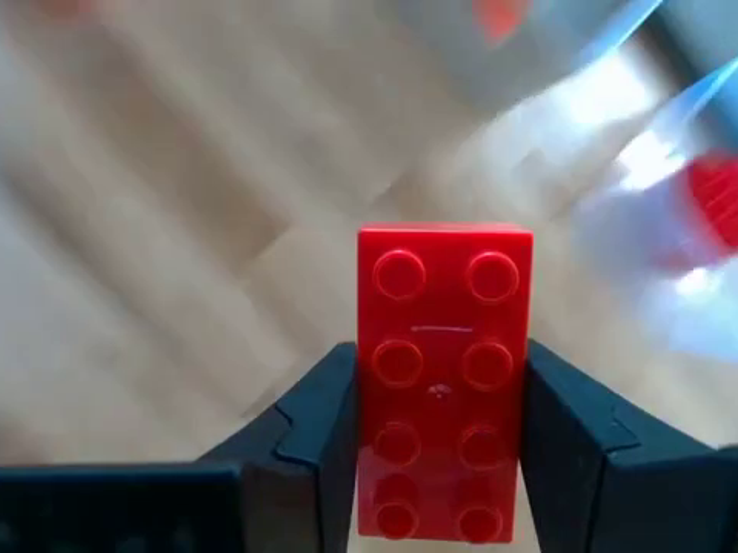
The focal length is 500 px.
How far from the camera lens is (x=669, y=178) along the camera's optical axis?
36.2 cm

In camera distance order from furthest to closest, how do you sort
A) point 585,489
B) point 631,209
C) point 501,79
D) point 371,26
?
point 631,209
point 501,79
point 371,26
point 585,489

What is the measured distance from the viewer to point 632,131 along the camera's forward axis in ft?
1.164

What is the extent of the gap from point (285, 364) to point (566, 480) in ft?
0.595

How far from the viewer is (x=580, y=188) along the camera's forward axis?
327mm

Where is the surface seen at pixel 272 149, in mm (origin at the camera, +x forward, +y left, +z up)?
(250, 48, 63)

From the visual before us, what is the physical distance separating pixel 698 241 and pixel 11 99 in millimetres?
430

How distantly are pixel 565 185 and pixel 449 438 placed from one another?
27.4 centimetres

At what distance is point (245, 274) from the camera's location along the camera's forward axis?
23.6 centimetres

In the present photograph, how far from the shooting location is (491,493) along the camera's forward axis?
0.090m

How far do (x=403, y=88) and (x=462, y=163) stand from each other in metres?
0.055

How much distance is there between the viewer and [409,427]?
90 millimetres

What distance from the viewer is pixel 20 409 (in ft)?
0.644

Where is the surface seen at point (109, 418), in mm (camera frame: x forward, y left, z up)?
(207, 107, -59)

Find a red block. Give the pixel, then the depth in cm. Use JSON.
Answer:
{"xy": [440, 377], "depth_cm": 8.8}

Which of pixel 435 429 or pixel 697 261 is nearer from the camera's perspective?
pixel 435 429

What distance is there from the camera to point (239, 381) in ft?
0.750

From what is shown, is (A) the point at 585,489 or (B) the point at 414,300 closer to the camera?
(A) the point at 585,489
